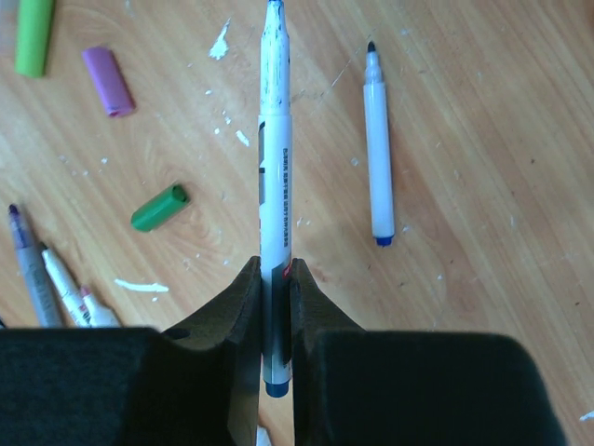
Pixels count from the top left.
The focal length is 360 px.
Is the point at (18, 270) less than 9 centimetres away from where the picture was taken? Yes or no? no
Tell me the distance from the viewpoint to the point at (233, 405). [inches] That's 2.5 inches.
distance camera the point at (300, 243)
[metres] The camera is 0.183 metres from the point at (300, 243).
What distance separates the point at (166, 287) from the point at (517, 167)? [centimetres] 18.7 centimetres or so.
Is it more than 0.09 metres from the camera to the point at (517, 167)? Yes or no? yes
